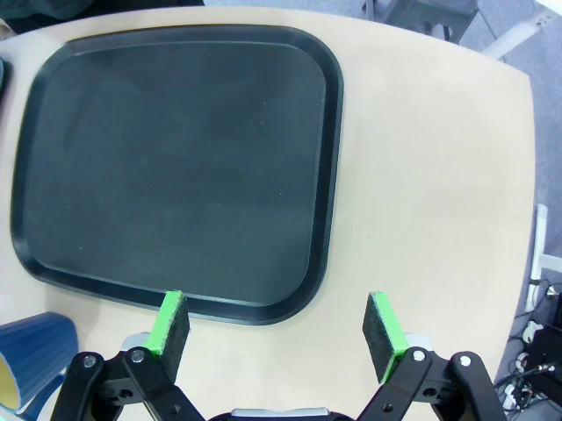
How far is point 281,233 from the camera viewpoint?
275mm

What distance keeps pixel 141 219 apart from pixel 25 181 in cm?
16.9

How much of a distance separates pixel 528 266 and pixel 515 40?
3.290ft

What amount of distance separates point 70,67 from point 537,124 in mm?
1640

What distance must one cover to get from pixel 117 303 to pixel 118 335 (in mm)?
37

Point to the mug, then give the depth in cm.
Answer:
(36, 360), 20.4 cm

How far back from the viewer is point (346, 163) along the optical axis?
278 millimetres

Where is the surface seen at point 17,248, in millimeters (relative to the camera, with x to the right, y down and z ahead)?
(-303, 37, 272)

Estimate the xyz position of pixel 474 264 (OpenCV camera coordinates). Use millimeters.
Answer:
(195, 48, 278)

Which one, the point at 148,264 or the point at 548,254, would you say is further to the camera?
the point at 548,254

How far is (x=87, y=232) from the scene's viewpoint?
28.0cm

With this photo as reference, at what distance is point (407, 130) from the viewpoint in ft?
0.902

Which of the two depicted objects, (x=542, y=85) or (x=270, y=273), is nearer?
(x=270, y=273)

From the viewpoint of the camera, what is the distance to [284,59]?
0.271m

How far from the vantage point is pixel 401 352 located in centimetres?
11.6

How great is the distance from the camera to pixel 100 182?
10.95 inches

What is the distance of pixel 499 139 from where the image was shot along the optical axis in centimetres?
27.3

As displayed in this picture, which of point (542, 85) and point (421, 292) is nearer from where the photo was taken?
point (421, 292)
